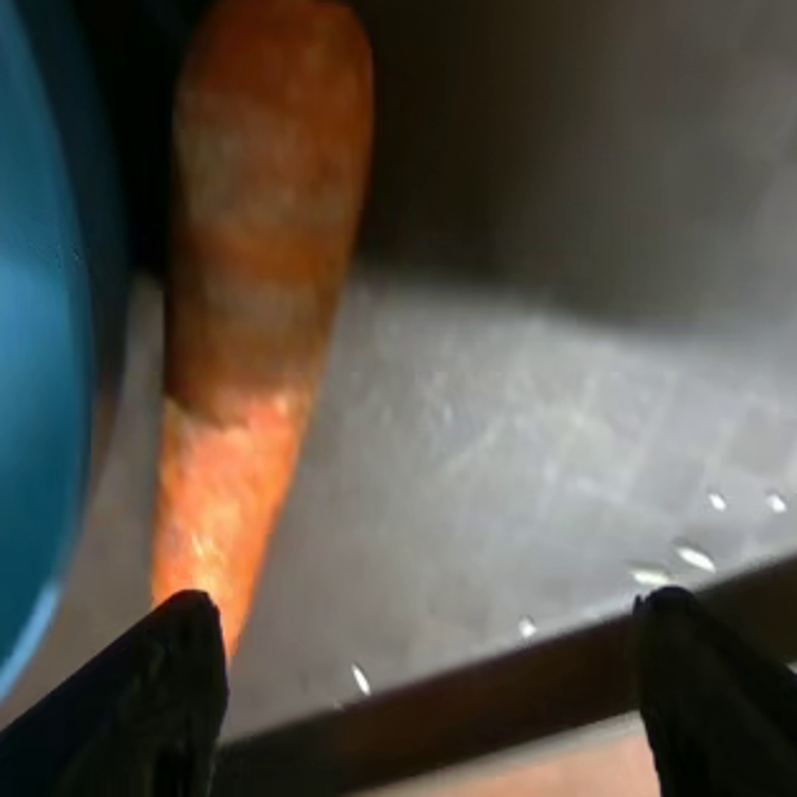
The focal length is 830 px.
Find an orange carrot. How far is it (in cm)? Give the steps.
Location: (249, 266)
Edge pixels: (169, 316), (333, 325)
Size in the image = sqrt((333 - 169)**2 + (325 - 316)**2) = 164 px
Actual size ~ 2.4 cm
Distance = focal length * actual size / size in the image = 830 * 2.4 / 164 = 12.1 cm
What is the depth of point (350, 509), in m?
0.152
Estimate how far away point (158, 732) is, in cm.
7.9
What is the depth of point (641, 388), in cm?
13.6
